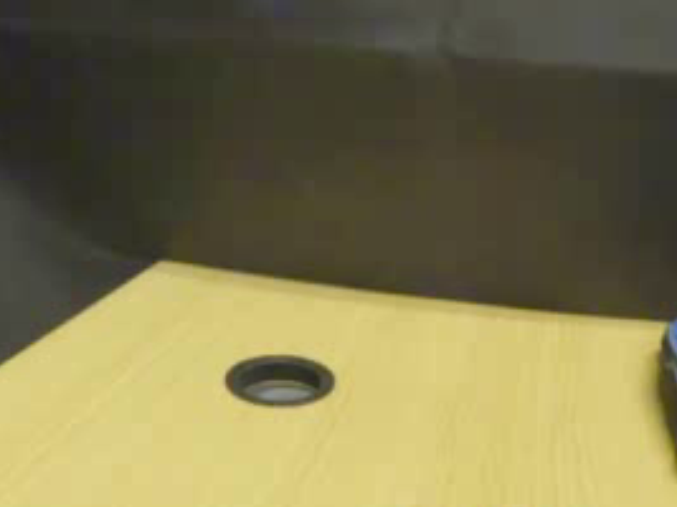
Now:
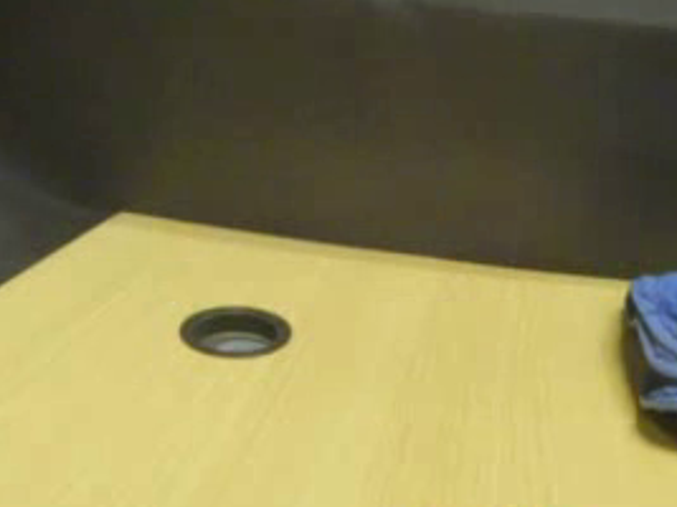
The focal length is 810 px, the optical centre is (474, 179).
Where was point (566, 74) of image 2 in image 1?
[600, 119]
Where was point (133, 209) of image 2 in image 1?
[174, 257]
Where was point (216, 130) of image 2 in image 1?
[255, 178]
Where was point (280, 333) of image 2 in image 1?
[323, 381]
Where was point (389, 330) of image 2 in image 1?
[430, 377]
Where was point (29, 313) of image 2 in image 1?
[74, 361]
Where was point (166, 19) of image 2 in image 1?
[202, 68]
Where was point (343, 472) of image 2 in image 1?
out of view
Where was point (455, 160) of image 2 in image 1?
[491, 206]
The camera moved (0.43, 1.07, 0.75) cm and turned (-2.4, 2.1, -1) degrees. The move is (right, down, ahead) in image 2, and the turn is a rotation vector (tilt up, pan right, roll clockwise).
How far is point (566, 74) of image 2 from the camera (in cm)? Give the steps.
Same point in image 1: (600, 119)
Lens distortion: too large to triangulate
Depth ≈ 48.6 cm
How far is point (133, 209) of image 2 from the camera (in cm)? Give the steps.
Same point in image 1: (174, 257)
Lens distortion: too large to triangulate
Depth ≈ 56.3 cm
